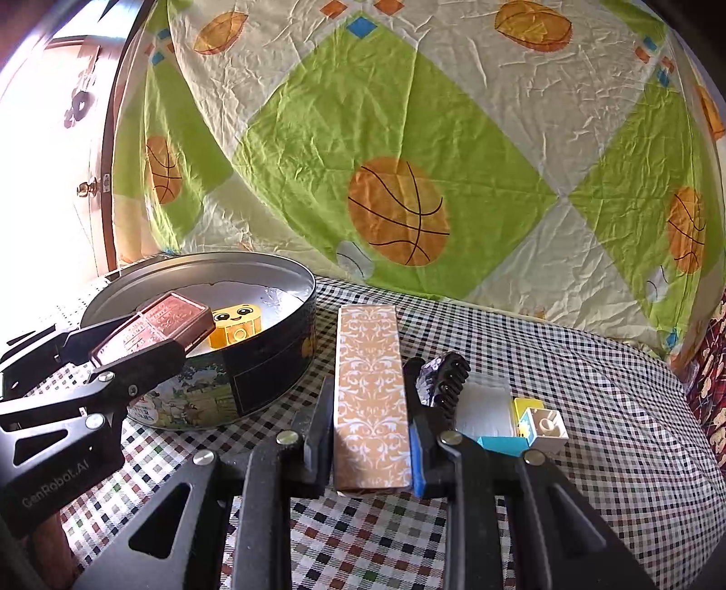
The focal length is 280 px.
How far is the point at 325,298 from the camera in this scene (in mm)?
406

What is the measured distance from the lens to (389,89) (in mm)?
299

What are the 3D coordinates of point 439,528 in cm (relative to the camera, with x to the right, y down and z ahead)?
(4.6, 13.5, 13.0)

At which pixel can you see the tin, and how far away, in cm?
(272, 358), 19.9 cm

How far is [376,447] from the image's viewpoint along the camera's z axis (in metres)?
0.08

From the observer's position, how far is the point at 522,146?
0.959 feet

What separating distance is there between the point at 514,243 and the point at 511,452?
0.31 metres

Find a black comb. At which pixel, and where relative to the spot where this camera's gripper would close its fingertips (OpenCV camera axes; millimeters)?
(447,381), offset (60, 16, 70)

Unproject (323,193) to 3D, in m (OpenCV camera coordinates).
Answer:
(-0.065, -0.182, 0.396)

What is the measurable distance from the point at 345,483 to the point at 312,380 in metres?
0.18

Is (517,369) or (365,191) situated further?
(365,191)

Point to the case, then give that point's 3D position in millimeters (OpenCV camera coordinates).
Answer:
(154,327), at (-115, 8, 119)

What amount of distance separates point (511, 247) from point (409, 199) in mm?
165

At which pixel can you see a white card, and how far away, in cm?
(485, 403), 21.0 cm

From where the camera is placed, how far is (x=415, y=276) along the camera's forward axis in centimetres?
43.5

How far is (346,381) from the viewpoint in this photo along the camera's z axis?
9.9 cm

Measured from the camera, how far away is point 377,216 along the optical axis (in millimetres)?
395

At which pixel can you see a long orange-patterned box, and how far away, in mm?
(370, 400), 93 mm

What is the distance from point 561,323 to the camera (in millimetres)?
389

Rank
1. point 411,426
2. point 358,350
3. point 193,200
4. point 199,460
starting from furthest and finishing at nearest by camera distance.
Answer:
point 193,200, point 358,350, point 411,426, point 199,460

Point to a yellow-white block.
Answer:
[542, 424]

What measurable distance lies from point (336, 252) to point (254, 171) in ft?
0.68

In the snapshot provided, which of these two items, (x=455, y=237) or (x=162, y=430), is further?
(x=455, y=237)
